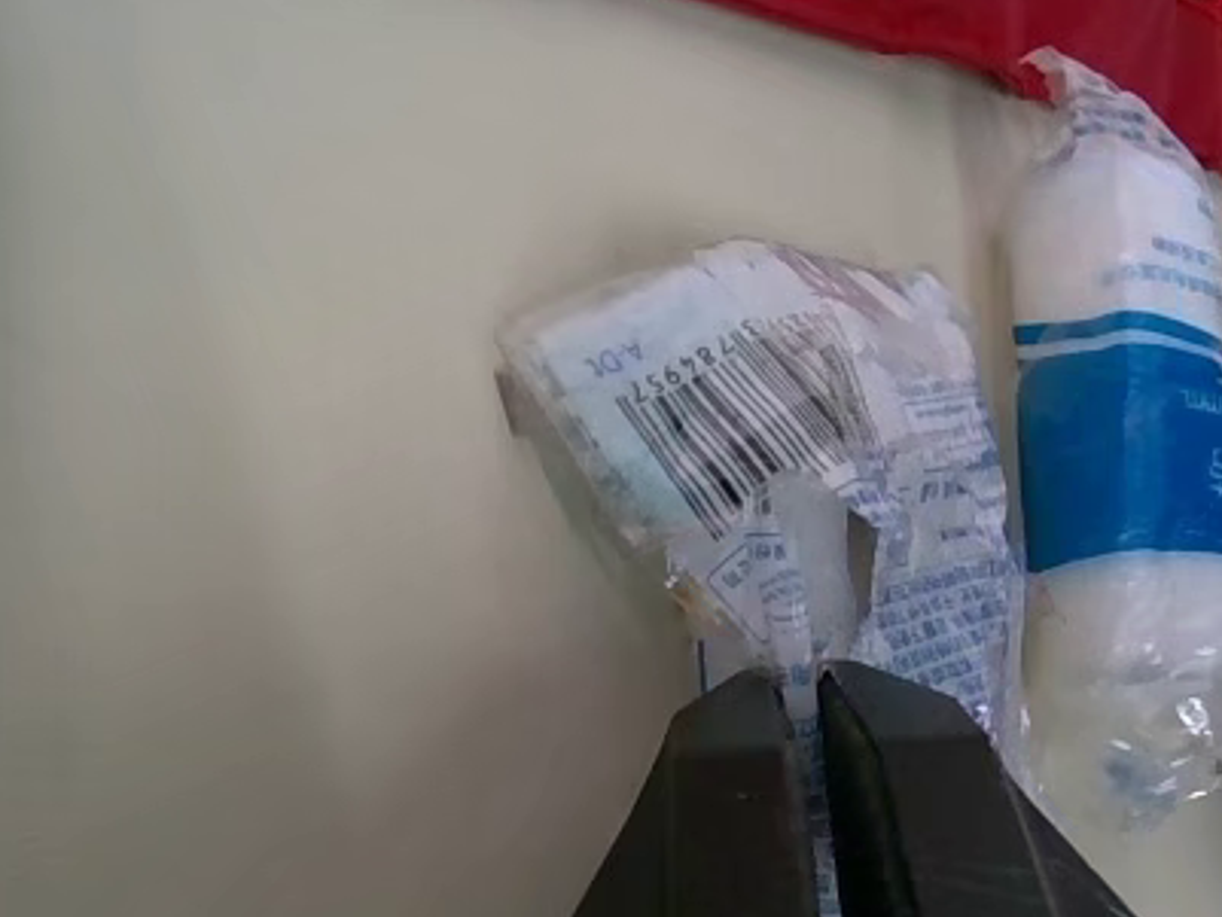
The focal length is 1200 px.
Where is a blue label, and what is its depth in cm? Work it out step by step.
Position in the image: (1138, 458)
Edges: (1136, 317), (1145, 549)
Apparent size = sqrt((1145 - 1136)^2 + (549 - 317)^2) = 232 px
Actual size: about 3.6 cm
Depth = focal length * actual size / apparent size = 1200 * 3.6 / 232 = 18.6 cm
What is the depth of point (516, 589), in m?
0.099
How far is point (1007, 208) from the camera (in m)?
0.210
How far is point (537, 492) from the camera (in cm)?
10.3
